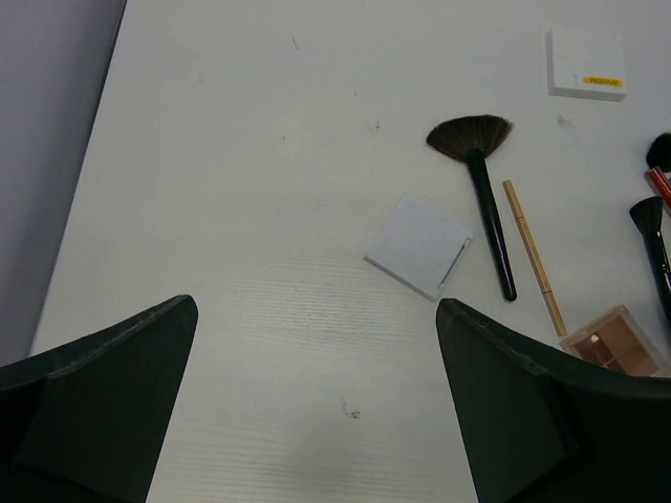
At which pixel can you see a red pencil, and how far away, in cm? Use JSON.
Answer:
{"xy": [659, 188], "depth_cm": 39.0}

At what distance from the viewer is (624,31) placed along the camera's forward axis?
0.443 m

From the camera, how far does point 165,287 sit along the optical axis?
368 millimetres

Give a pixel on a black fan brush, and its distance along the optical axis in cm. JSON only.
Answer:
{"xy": [477, 178], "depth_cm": 38.8}

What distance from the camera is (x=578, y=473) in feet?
0.218

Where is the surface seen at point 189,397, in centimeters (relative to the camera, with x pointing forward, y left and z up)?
(34.5, 12.0, -11.8)

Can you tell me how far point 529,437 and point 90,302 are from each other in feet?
1.251

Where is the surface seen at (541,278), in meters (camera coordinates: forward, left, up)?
(0.369, -0.191, -0.018)

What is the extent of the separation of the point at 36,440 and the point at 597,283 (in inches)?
16.64

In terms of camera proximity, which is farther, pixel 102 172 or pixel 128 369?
pixel 102 172

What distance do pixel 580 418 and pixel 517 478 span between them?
0.100ft

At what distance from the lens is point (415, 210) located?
37.9 centimetres

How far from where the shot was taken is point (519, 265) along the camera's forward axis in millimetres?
376

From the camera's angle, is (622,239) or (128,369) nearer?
(128,369)

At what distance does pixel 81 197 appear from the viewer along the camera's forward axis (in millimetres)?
389

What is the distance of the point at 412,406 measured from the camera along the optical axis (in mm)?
345

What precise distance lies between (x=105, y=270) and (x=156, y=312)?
29.2cm

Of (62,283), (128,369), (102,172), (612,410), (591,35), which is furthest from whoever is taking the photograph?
(591,35)

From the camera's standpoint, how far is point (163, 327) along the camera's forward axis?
0.122 meters
